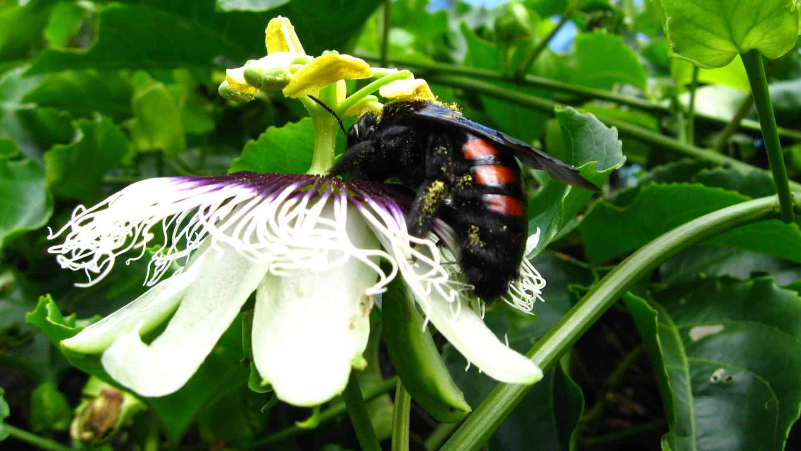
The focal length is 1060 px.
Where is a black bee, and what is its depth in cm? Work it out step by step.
Location: (457, 182)
Endpoints: (365, 115), (526, 235)
Span in the image = sqrt((526 - 365)^2 + (235 - 115)^2) = 201 px
Actual span: about 3.1 cm
Depth = focal length * actual span / span in the image = 1060 * 3.1 / 201 = 16.3 cm
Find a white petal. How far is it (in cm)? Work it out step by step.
Location: (314, 324)
Endpoints: (282, 399), (359, 218)
Span in the image = sqrt((359 - 282)^2 + (399 - 218)^2) = 197 px
Actual span: about 2.7 cm
Depth = focal length * actual span / span in the image = 1060 * 2.7 / 197 = 14.5 cm
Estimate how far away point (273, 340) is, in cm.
14.4
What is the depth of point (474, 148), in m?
0.163
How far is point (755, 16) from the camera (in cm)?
16.8
